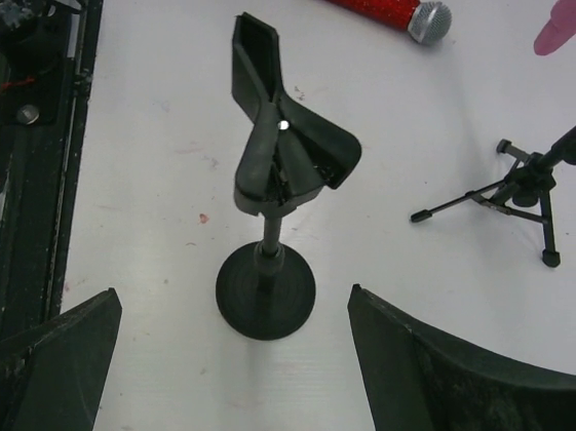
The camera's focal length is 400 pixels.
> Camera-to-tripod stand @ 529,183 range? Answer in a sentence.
It's 39 cm away.
